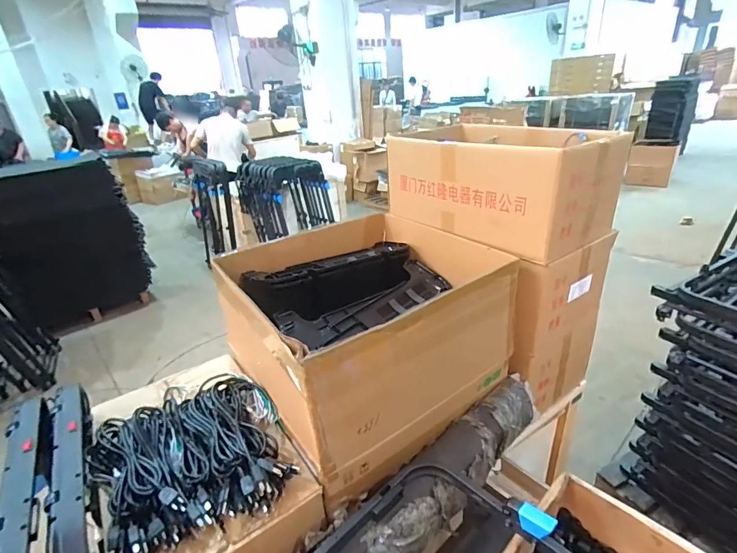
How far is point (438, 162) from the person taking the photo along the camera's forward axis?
103.9cm

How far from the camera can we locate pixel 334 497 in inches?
30.19

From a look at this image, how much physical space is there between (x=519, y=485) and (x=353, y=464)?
20.64 inches

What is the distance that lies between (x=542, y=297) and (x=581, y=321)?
26.2 centimetres

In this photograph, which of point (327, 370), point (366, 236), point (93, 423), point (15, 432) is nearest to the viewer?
point (327, 370)

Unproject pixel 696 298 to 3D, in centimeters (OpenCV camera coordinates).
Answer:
(101.3, 6.9, 122.9)

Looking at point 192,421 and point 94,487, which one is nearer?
point 94,487

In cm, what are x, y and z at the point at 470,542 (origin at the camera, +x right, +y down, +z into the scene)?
(22.9, 60.0, 89.7)

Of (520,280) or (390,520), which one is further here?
(520,280)

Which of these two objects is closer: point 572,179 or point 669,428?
point 572,179

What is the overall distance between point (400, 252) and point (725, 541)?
54.00 inches

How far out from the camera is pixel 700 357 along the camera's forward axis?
4.050 ft

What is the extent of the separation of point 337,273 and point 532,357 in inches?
21.66

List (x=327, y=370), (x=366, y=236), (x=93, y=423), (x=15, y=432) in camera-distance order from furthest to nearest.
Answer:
(x=366, y=236) → (x=93, y=423) → (x=15, y=432) → (x=327, y=370)

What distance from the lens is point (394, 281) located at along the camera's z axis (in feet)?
3.674

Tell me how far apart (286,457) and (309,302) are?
1.204 feet

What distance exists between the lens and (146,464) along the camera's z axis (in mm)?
771

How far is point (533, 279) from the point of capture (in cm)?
92.5

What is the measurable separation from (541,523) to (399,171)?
2.950 feet

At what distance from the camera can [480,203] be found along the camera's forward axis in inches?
38.58

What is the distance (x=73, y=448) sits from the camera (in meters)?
0.690

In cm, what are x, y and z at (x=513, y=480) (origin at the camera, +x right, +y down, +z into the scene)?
(37.7, 52.9, 103.0)

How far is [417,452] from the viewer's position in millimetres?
866
